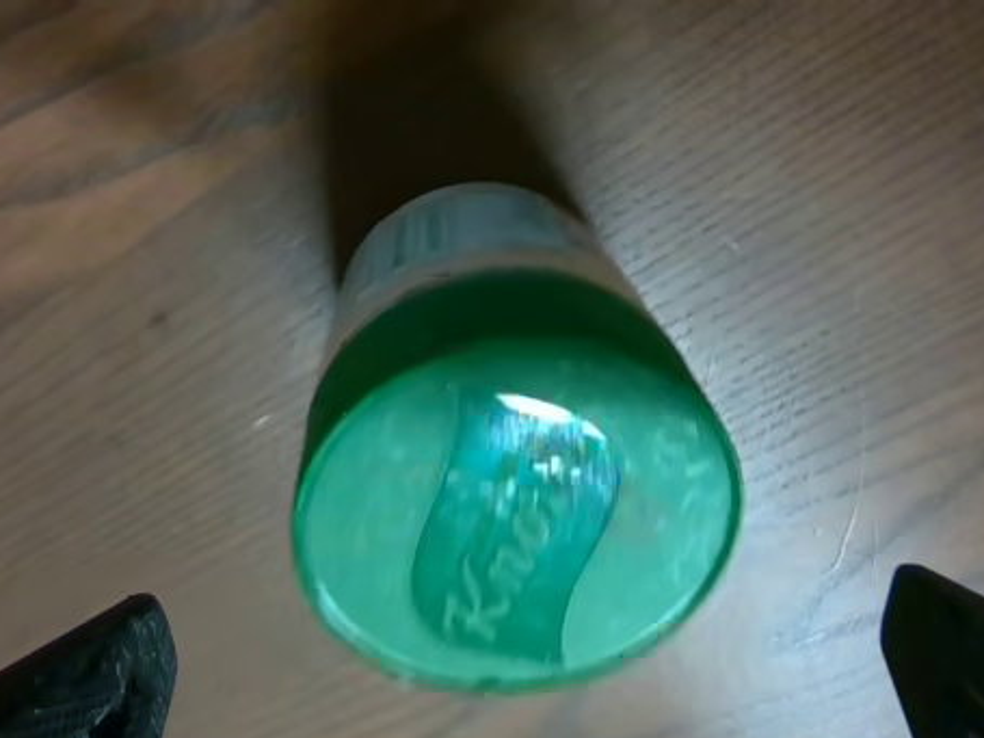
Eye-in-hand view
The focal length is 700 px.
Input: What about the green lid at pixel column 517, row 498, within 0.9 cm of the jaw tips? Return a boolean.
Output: False
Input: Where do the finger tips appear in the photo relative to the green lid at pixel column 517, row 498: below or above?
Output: Below
